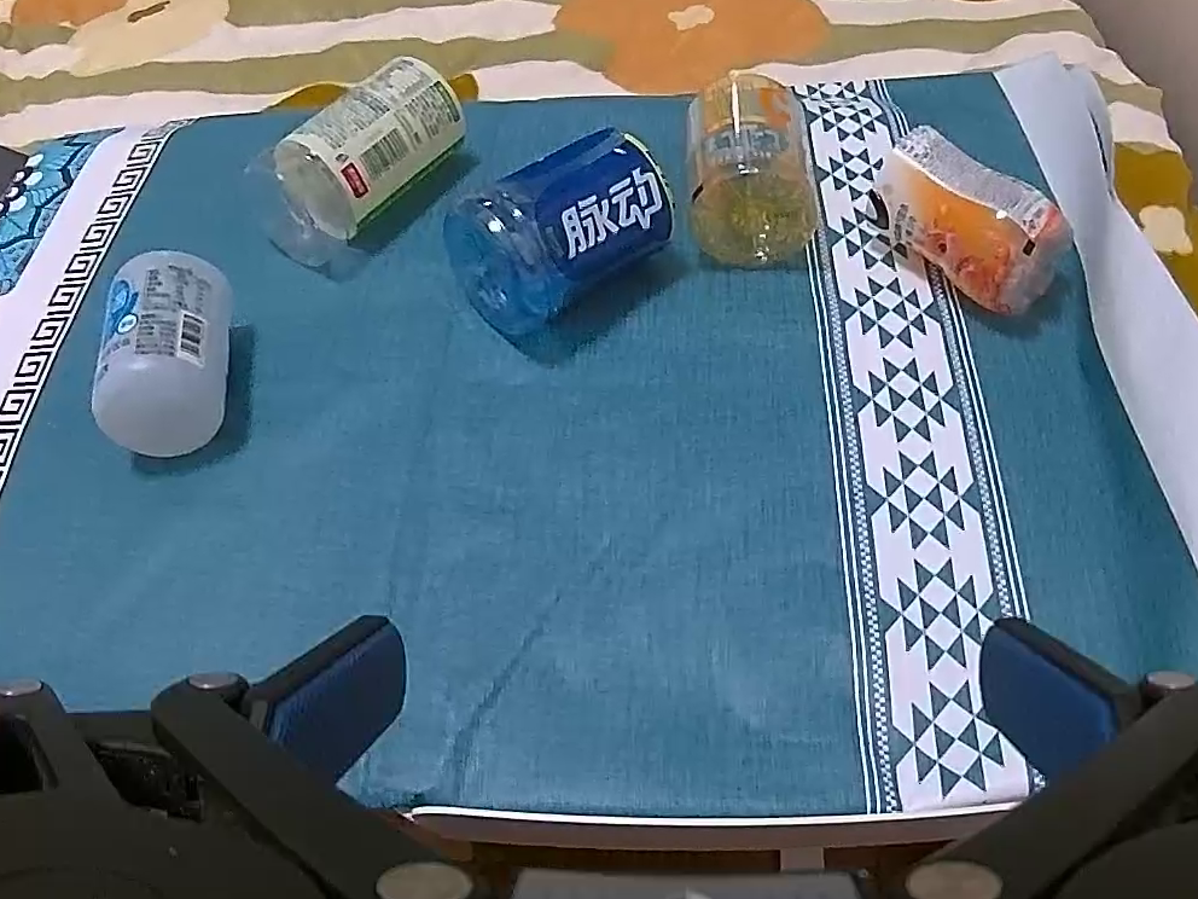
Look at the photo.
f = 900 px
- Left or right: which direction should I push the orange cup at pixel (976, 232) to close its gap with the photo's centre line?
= left
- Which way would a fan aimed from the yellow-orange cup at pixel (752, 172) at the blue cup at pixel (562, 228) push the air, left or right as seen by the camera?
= left
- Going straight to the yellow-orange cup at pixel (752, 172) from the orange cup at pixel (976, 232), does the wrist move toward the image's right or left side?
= left
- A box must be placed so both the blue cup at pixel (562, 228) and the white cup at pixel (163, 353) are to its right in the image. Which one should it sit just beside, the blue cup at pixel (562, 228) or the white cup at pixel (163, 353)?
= the white cup
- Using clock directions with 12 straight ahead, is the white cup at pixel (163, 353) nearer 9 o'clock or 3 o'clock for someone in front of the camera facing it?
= 3 o'clock
